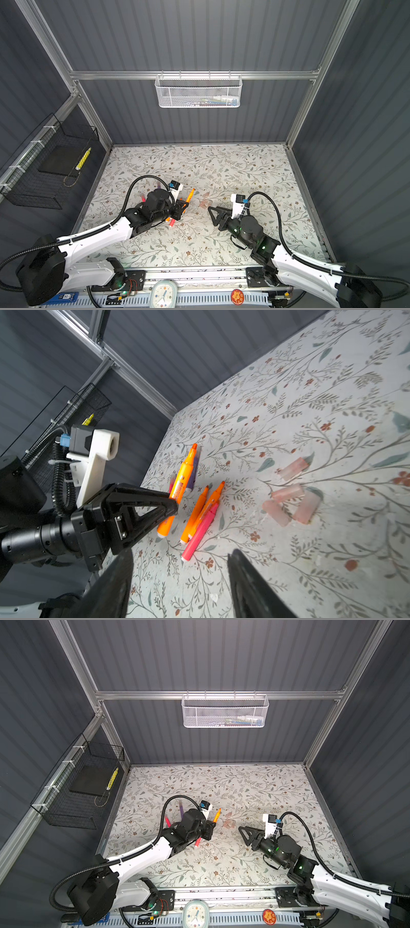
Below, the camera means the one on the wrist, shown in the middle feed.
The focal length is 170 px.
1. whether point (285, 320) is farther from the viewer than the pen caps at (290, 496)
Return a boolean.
True
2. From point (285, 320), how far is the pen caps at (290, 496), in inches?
Around 17.8 inches.
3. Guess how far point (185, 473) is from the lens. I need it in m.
Depth: 0.206 metres.
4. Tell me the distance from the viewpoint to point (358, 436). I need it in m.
The camera is 0.239 metres from point (358, 436).
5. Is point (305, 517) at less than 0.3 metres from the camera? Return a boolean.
True
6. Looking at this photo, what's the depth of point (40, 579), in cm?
Maybe 51.8 centimetres.
